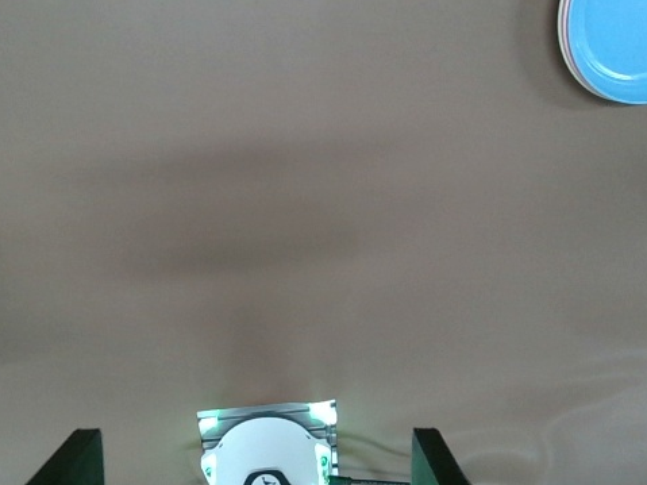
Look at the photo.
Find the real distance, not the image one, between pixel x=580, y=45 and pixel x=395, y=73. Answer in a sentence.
The distance is about 19.9 cm.
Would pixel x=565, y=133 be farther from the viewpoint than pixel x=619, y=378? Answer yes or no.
no
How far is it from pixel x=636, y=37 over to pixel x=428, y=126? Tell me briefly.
Estimated: 23.8 cm.
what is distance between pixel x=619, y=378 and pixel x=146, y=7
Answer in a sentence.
The distance is about 80.0 cm.
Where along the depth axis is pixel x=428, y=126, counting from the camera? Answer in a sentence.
The depth is 59.5 cm.
